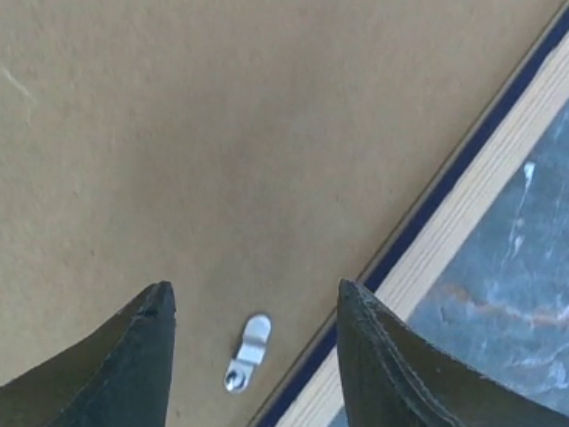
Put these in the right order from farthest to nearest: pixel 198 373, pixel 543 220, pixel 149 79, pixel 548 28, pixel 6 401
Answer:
pixel 543 220, pixel 548 28, pixel 198 373, pixel 149 79, pixel 6 401

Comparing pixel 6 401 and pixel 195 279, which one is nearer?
pixel 6 401

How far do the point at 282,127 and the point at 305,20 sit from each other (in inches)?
1.11

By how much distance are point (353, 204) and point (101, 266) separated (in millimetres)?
73

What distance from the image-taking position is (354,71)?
0.603ft

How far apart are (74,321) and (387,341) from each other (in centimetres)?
9.0

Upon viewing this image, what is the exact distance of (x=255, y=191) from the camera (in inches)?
7.01

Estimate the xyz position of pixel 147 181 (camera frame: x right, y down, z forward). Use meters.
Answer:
(-0.034, -0.008, 0.165)

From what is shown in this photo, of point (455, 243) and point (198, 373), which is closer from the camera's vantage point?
point (198, 373)

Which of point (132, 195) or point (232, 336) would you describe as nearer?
point (132, 195)

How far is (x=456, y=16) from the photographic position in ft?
0.639

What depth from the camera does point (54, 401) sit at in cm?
8.0

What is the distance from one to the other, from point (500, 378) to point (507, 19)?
0.125m

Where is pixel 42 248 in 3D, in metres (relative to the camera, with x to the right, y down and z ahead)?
(-0.058, 0.008, 0.157)

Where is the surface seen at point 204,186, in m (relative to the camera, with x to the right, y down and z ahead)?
(-0.021, -0.007, 0.172)

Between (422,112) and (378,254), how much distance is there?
44 mm

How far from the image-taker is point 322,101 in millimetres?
181

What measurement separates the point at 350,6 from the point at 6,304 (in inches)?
4.55

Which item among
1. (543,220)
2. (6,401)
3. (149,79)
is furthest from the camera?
(543,220)

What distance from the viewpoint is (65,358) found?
96mm

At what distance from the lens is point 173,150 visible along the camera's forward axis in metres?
0.166

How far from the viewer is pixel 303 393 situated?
198 millimetres

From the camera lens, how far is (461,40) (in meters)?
0.197
